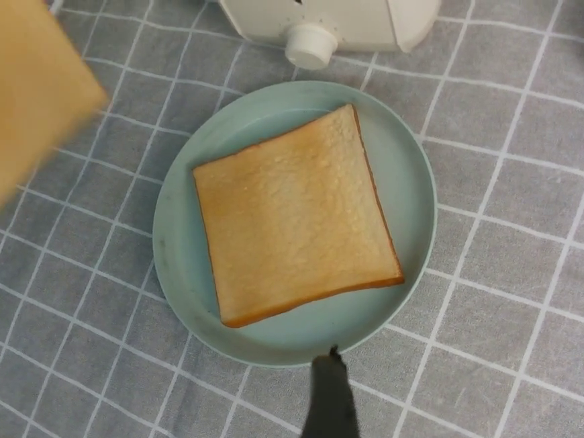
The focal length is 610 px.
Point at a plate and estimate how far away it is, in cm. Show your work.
Position in the image: (281, 341)
Endpoints: (189, 329), (399, 118)
Span in pixels = √((399 − 189)² + (329 − 118)²) = 298 px
Actual span ≈ 18.8 cm
Distance = focal length × actual span / span in pixels = 610 × 18.8 / 298 = 38.5 cm
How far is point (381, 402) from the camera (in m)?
0.35
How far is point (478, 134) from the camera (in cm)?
36.8
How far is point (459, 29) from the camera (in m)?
0.39
